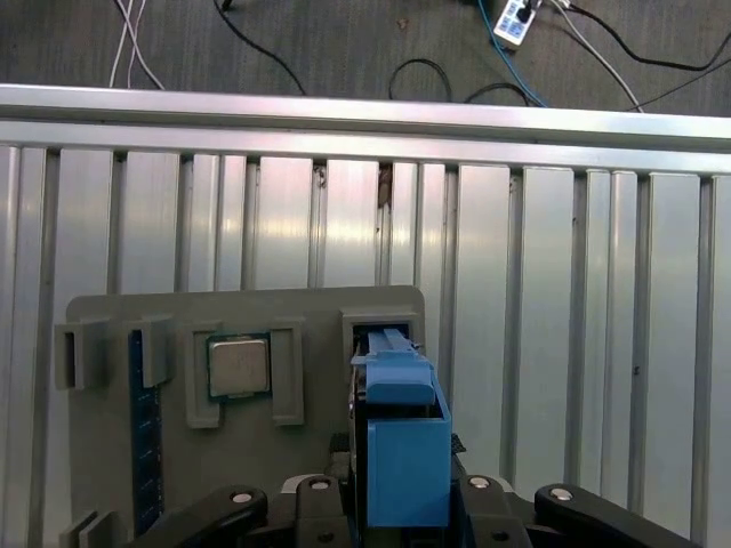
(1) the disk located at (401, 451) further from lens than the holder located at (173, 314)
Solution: no
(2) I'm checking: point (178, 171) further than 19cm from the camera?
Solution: yes
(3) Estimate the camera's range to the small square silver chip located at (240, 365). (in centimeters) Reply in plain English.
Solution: Looks like 25.1cm.
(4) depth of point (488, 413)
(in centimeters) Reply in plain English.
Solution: Maybe 27.3cm.
